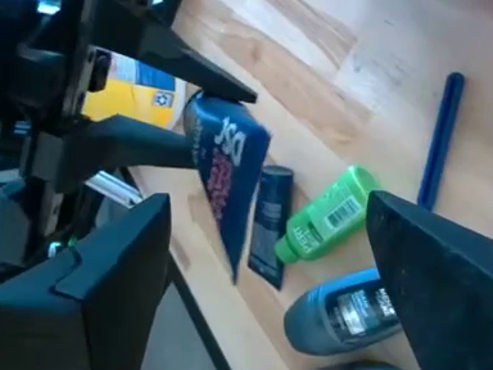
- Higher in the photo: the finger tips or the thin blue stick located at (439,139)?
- The thin blue stick located at (439,139).
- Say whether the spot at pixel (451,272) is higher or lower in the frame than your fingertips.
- Lower.
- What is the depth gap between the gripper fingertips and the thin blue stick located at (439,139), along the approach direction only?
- 154 mm.
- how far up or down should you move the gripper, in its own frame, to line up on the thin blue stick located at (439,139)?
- Down by 34 mm.
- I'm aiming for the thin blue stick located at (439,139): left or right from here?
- Right.
